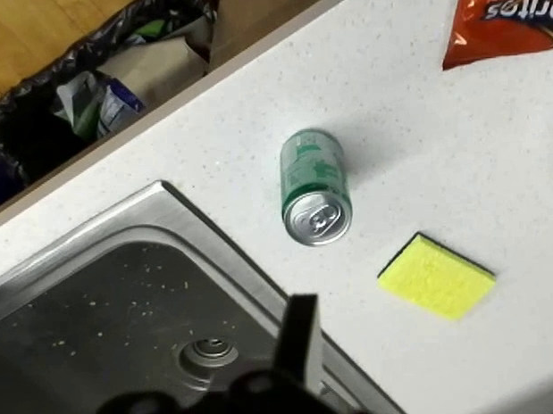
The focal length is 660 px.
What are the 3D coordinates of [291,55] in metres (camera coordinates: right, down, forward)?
(0.014, -0.124, 0.551)

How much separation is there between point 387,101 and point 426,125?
0.144 feet

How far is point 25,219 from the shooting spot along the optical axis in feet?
2.100

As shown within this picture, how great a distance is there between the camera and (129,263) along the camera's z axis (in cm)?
67.5

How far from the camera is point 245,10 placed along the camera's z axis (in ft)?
2.637

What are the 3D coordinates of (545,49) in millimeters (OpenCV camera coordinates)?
(213, -126, 506)

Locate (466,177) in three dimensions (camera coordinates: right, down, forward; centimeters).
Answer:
(18.3, -2.9, 61.7)

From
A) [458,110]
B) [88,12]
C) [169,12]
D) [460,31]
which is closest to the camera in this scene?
[460,31]

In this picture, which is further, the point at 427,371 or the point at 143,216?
the point at 427,371

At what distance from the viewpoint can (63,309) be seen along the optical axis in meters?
0.716

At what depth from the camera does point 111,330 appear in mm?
746

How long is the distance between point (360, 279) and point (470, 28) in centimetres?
29.3

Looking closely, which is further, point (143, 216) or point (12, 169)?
point (12, 169)

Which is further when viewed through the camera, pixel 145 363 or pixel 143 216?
pixel 145 363

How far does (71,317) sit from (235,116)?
0.301 meters

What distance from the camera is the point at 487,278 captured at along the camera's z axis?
2.211 feet

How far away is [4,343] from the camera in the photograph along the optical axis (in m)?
0.751

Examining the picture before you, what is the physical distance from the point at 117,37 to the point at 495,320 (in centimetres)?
63.1

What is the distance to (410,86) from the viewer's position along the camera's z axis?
566mm

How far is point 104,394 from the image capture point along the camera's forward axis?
81.8 cm

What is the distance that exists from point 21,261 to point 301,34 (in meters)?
0.350

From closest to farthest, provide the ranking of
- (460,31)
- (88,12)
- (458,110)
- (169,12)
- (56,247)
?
(460,31), (458,110), (56,247), (169,12), (88,12)

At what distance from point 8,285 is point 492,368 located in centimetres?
54.7
